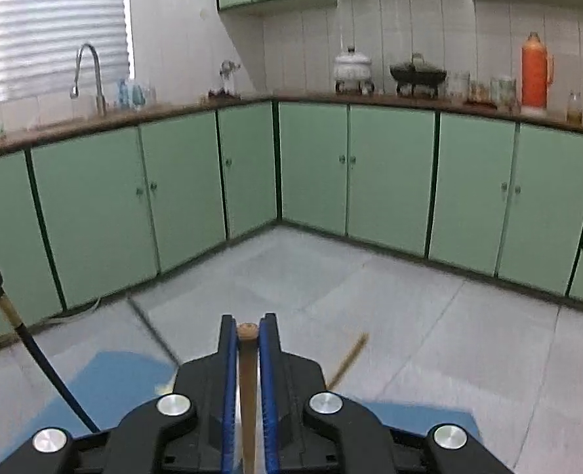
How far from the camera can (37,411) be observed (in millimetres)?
1017

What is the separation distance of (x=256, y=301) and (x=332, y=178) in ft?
2.666

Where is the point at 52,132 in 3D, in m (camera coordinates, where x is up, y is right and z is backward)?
(0.407, -0.921, -1.325)

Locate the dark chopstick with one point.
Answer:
(50, 377)

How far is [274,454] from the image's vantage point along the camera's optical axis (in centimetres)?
6.9

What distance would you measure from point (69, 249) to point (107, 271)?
0.696ft

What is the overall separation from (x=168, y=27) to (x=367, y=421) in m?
2.498

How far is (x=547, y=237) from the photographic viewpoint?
1.474 metres

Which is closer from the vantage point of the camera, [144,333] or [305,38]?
[144,333]

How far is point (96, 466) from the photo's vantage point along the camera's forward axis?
0.061 meters

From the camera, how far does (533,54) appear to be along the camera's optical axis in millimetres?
1314

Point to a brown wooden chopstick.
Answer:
(247, 419)

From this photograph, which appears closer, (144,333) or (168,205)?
(144,333)

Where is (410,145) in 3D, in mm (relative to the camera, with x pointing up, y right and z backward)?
(416, 557, -1770)

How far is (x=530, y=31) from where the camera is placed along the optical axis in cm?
162.8

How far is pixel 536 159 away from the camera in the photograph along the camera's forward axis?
140.6cm

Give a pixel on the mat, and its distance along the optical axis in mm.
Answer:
[116, 383], 537 mm

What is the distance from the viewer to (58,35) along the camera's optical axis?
159.2 centimetres

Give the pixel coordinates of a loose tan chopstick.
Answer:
[349,358]

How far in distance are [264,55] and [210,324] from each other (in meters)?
2.084

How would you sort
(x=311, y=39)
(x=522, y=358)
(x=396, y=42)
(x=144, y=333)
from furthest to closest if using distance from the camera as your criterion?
(x=311, y=39) > (x=396, y=42) > (x=144, y=333) > (x=522, y=358)
